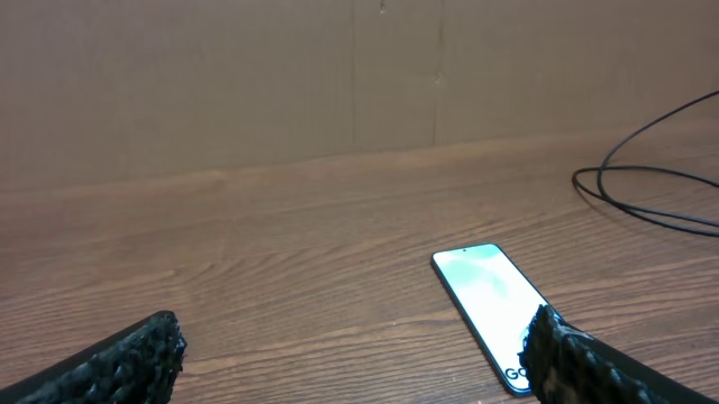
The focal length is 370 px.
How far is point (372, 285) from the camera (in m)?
0.348
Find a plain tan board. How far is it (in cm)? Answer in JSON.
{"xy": [396, 23], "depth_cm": 55.2}
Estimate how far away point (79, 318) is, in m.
0.319
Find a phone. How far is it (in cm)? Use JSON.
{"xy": [498, 299], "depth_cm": 31.9}
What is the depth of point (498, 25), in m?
0.590
